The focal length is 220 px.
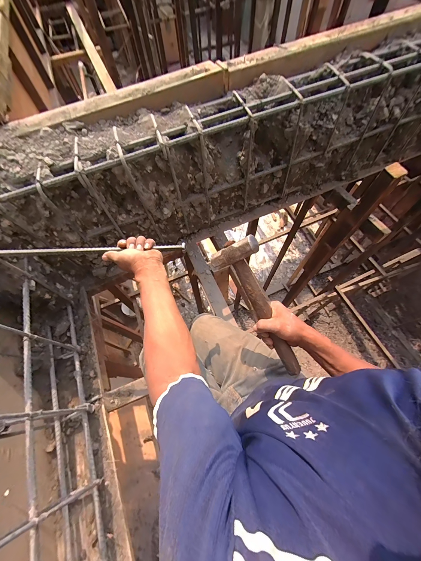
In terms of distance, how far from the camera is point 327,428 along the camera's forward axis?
0.18m

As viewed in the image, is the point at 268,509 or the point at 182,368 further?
the point at 182,368

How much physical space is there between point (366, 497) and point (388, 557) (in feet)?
0.07

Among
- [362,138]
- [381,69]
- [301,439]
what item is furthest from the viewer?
[362,138]

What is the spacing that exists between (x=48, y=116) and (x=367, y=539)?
0.85 metres

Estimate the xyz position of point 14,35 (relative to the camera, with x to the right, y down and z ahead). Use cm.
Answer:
(-96.6, -121.2, 106.7)

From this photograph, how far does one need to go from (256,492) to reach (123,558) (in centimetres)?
63.0

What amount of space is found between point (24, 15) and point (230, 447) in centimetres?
253.3

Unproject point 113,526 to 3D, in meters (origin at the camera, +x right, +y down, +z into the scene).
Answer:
(-0.223, 0.565, 0.497)

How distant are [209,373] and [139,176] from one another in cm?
57.0

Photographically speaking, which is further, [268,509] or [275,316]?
[275,316]

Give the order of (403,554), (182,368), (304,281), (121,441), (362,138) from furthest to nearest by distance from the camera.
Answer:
(121,441) > (304,281) > (362,138) > (182,368) > (403,554)

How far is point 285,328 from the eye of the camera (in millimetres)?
421

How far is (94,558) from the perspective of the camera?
0.48 m

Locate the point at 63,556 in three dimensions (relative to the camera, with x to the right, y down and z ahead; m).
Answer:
(-0.322, 0.603, 0.472)

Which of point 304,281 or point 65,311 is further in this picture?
point 304,281

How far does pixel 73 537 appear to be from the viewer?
48.5 cm

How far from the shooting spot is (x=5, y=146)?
20.12 inches

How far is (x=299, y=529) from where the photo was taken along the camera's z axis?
0.12 metres

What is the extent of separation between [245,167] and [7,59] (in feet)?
2.73

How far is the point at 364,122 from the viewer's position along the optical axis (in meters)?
0.74

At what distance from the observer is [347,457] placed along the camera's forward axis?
148mm

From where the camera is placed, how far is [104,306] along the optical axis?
1933 mm
